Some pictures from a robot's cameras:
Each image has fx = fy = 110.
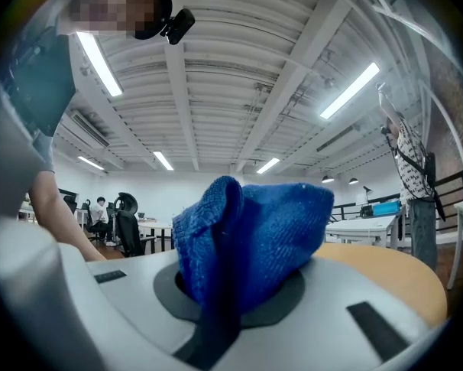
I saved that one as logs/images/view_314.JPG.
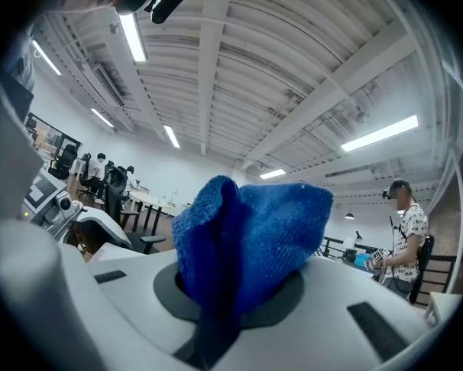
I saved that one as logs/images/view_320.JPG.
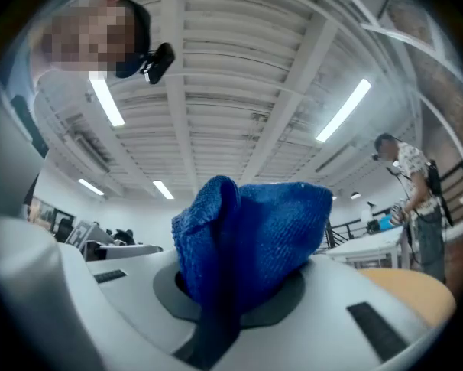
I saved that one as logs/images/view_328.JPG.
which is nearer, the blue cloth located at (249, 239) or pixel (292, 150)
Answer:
the blue cloth located at (249, 239)
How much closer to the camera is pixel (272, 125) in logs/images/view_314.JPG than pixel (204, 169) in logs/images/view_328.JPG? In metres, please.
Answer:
0.69 metres
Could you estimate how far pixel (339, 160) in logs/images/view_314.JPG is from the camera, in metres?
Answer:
2.91 metres
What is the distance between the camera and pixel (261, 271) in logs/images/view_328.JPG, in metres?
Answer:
0.08 metres
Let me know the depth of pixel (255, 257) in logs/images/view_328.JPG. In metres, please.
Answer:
0.08 metres
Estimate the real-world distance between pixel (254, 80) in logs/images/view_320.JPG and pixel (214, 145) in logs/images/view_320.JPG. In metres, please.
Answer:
2.53 metres
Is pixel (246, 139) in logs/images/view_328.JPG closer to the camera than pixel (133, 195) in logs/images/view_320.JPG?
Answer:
no
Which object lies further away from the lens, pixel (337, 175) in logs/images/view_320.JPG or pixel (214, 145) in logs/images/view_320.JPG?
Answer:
pixel (214, 145) in logs/images/view_320.JPG
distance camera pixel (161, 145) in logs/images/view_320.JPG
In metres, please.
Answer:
3.47 metres
